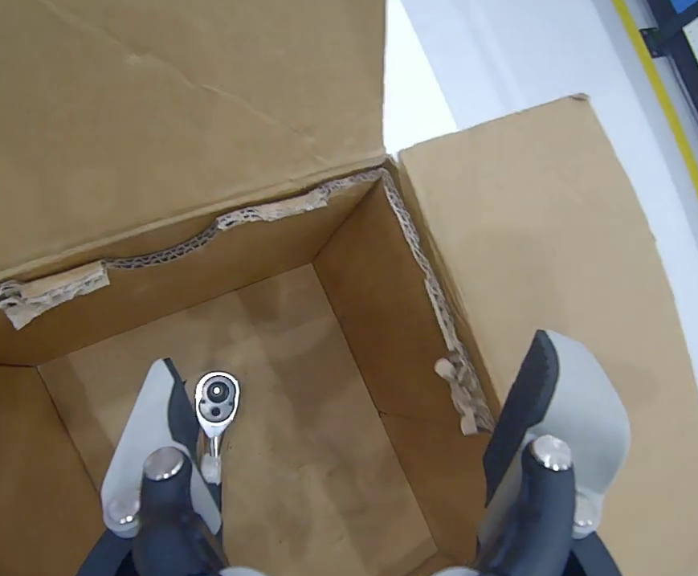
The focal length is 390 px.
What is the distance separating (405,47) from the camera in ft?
1.387

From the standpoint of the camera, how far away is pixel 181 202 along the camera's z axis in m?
0.164

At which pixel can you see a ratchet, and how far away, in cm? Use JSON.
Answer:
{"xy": [218, 398], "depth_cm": 27.8}

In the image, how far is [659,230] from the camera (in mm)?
1450

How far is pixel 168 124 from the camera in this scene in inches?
5.85

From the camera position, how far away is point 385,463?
0.320 metres

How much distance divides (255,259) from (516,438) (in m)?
0.199

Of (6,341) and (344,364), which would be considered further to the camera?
(344,364)

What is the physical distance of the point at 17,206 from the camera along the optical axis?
0.453ft

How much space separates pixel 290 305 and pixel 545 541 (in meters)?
0.276

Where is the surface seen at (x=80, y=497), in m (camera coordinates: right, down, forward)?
(-0.174, 0.136, 0.244)

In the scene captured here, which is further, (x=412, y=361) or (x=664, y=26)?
(x=664, y=26)

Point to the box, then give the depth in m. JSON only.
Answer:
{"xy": [378, 354], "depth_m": 0.284}

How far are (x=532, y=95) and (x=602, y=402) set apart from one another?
1541 millimetres

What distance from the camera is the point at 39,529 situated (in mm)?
187

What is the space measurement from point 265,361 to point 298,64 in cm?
21.5

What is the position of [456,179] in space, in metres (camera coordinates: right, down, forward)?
(0.056, -0.056, 0.205)

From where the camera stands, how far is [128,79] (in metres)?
0.136

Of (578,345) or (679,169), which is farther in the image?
(679,169)
